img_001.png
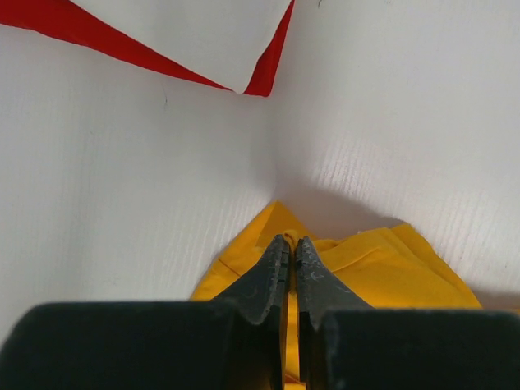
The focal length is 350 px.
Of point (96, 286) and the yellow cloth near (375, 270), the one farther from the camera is point (96, 286).
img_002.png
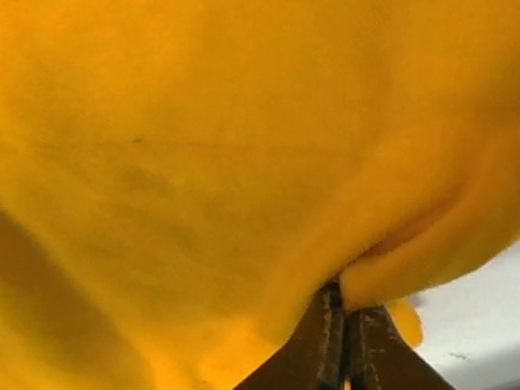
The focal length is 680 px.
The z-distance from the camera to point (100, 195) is 0.12 metres.
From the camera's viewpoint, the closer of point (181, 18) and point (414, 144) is point (181, 18).
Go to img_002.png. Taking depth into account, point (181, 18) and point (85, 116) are 0.02 metres apart.
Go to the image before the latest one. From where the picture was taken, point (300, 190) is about 0.24 metres away.
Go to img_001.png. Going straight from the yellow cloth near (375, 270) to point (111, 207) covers 0.19 metres.
